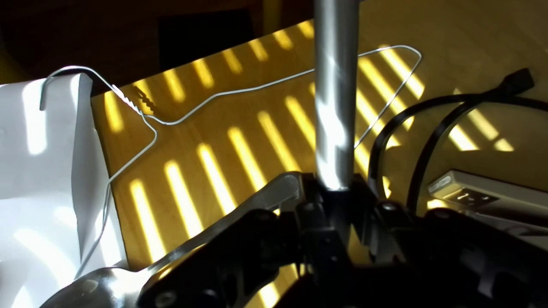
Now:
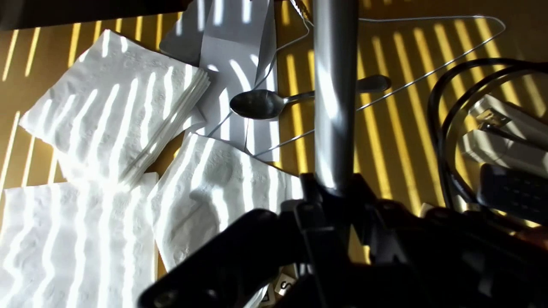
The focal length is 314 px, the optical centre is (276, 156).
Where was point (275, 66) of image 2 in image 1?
[114, 208]
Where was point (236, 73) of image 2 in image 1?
[36, 253]
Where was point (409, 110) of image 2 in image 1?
hidden
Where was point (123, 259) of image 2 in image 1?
out of view
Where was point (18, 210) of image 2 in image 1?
out of view
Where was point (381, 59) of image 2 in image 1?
[281, 145]
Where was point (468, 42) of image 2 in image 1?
[387, 87]
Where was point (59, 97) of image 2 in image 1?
out of view
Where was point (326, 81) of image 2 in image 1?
moved
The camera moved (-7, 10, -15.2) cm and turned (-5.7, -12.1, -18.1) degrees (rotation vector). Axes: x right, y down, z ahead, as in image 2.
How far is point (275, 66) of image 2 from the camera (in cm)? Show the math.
In image 1: (114, 208)
Lens distortion: small
Without the rotation = (114, 208) rotated by (5.7, 12.1, 18.1) degrees = (188, 135)
Parallax in x = 188 - 275 = -87 px
Pixels from centre = 188 - 276 = -88 px
Depth = (focal length * move right - pixels from centre * move ahead) / parallax = (314 * (-7) - (-88) * (-15.2)) / (-87) = (-2198 - 1337.6) / (-87) = -3535.6 / (-87) = 40.6 cm
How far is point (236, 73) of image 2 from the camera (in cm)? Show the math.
In image 1: (36, 253)
Lens distortion: small
Without the rotation = (36, 253) rotated by (5.7, 12.1, 18.1) degrees = (119, 152)
Parallax in x = 119 - 236 = -117 px
Pixels from centre = 119 - 276 = -157 px
Depth = (focal length * move right - pixels from centre * move ahead) / parallax = (314 * (-7) - (-157) * (-15.2)) / (-117) = (-2198 - 2386.4) / (-117) = -4584.4 / (-117) = 39.2 cm
